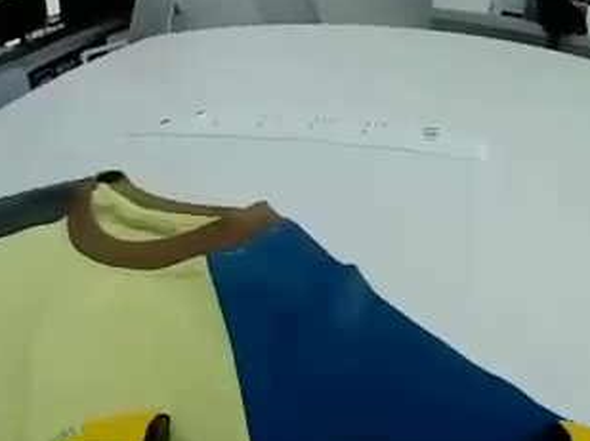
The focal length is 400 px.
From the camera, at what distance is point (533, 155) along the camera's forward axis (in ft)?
0.838

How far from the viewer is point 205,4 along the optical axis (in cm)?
224.3

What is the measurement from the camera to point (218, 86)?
1.408 feet

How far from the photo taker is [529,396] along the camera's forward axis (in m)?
0.111

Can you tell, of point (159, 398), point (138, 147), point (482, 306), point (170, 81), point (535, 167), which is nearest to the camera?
point (159, 398)

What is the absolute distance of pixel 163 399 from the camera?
0.402 feet

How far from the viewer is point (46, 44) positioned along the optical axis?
1.717 meters

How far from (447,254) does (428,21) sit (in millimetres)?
1756

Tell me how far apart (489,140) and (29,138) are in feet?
1.530

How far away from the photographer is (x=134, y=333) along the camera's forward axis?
0.147 m

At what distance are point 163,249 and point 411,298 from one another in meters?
0.117

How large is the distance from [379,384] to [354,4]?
2488 mm

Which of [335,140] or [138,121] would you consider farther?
[138,121]

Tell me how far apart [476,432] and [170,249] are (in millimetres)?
152

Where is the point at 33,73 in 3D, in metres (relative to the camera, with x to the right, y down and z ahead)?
(-1.351, -0.749, 1.636)

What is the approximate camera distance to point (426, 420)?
109 millimetres

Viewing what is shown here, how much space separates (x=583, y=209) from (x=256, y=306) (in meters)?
0.197

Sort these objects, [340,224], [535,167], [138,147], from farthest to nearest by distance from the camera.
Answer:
[138,147] → [535,167] → [340,224]

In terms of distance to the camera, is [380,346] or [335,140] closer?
[380,346]

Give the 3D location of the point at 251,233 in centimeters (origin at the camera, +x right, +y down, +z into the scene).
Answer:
(-2.1, 0.6, 19.3)

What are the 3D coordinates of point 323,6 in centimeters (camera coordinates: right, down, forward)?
(13.7, -132.0, 223.4)

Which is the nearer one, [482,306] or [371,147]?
[482,306]

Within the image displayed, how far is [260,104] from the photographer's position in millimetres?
361
